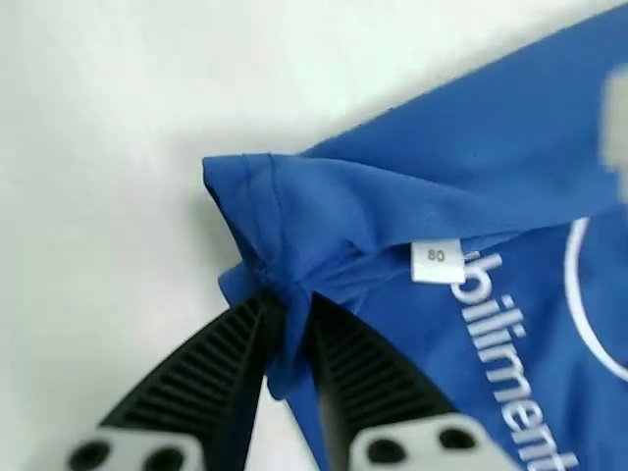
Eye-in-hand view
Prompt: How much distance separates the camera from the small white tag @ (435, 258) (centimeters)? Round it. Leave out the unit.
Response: 14

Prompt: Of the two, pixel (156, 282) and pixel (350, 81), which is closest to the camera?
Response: pixel (350, 81)

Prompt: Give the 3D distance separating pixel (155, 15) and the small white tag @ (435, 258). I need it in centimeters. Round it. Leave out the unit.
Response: 12

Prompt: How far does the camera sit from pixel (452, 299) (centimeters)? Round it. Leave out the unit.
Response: 15

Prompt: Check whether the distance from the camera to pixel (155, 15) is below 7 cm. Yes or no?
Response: No

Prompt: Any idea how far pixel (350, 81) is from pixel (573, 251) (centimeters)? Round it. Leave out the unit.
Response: 9

